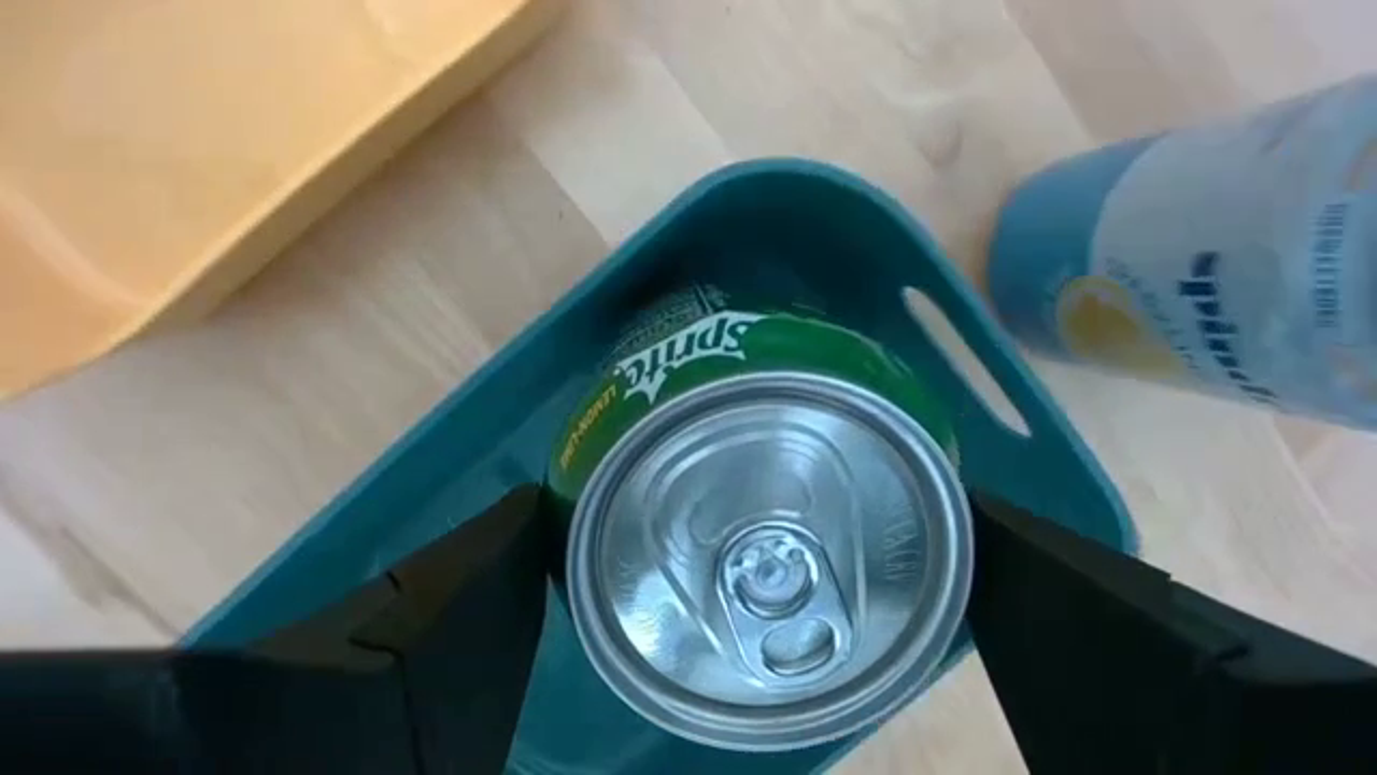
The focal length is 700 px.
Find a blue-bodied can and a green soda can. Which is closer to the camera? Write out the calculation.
Blue-bodied can: at (1184, 248), depth ≈ 13.8 cm
Green soda can: at (754, 481), depth ≈ 8.7 cm
Depths: 8.7 < 13.8
Closer: green soda can
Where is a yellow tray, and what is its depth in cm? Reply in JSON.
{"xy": [203, 115], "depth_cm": 19.8}
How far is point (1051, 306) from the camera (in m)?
0.189
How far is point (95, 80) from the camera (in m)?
0.194
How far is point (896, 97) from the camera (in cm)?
21.4
